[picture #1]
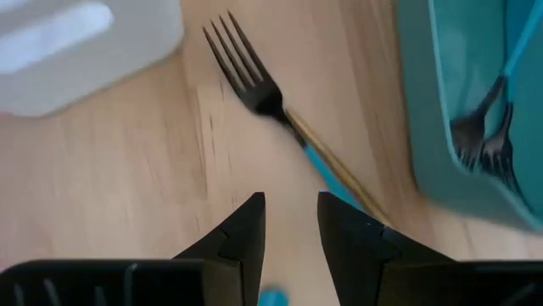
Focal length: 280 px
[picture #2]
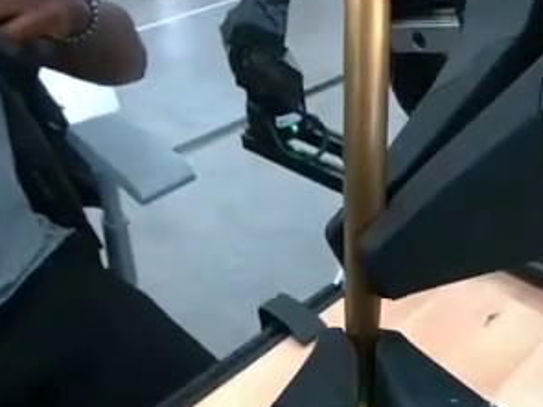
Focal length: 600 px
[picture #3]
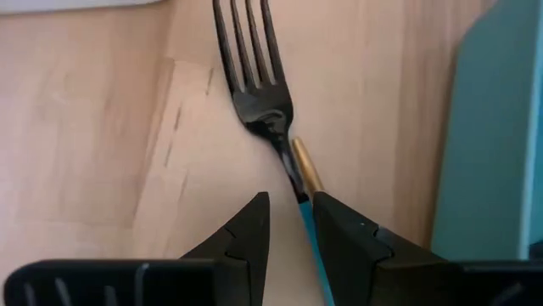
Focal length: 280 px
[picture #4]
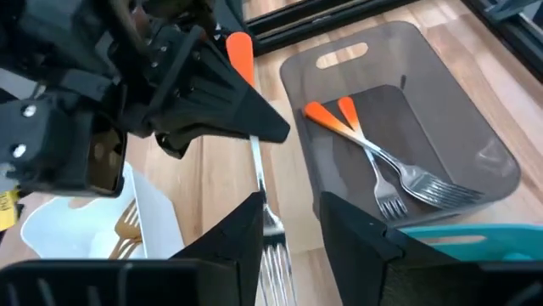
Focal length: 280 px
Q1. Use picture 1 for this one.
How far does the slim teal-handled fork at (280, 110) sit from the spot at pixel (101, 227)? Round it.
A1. Roughly 13 cm.

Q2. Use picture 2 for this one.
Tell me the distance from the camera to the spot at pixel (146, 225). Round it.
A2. Roughly 208 cm.

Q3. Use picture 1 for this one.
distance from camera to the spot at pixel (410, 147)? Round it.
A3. Roughly 19 cm.

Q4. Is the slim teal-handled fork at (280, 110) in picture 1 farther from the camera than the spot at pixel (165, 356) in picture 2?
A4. No.

